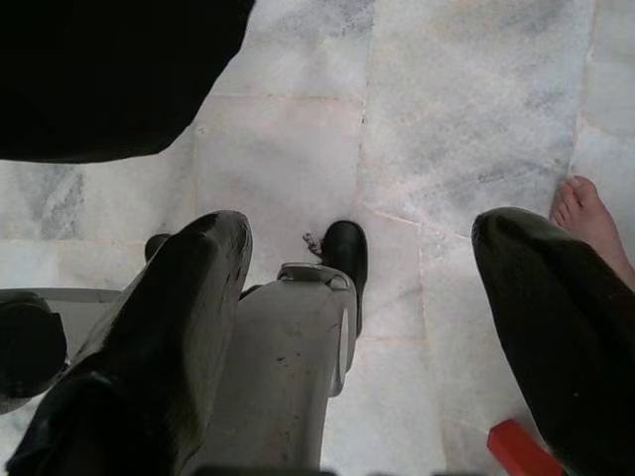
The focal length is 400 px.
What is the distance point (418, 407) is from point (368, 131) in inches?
17.17

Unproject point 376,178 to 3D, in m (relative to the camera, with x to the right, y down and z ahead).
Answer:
(0.088, -0.086, 0.622)

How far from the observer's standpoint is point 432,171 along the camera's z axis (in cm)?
61.6

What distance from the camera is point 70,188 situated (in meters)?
0.676

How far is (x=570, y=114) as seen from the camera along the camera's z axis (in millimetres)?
613

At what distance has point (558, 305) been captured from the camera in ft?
0.220

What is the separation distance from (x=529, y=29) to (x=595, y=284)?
2.234 feet

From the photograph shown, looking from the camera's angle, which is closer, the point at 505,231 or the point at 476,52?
the point at 505,231

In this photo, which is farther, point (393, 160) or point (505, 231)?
point (393, 160)

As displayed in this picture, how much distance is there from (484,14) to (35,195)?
78.7 centimetres

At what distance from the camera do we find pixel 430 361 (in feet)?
2.044

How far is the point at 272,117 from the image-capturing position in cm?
63.8

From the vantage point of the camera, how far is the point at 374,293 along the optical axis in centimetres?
62.8

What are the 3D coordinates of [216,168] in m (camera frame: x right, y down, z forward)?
(-0.166, -0.108, 0.653)

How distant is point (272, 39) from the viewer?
0.625 meters

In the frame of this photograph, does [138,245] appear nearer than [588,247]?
No

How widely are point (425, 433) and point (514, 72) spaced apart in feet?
1.876

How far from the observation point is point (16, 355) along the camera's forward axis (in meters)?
0.329

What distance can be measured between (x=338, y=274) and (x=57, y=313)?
10.78 inches

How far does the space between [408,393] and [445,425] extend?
0.076 meters

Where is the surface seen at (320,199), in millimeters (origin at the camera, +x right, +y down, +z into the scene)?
(3, -54, 631)
